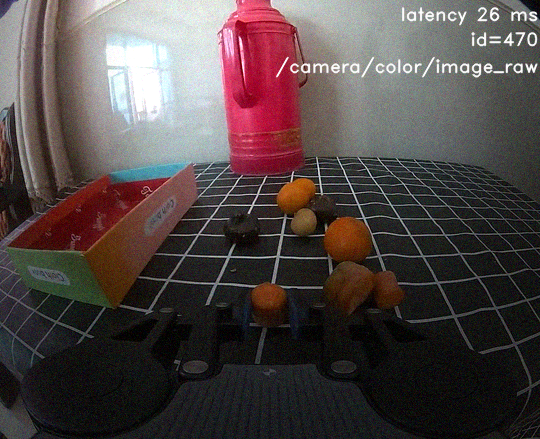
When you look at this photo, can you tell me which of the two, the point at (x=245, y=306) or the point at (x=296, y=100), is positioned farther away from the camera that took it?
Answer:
the point at (x=296, y=100)
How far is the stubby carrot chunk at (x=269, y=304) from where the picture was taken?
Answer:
about 0.119 m
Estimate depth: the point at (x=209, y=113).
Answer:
about 0.534 m
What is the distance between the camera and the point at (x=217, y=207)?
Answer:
about 0.331 m
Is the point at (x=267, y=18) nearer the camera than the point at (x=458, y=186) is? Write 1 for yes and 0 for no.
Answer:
1
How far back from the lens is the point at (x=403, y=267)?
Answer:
about 0.194 m
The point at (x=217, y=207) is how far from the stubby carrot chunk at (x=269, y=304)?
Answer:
about 0.233 m
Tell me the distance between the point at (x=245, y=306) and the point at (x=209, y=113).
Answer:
about 0.546 m
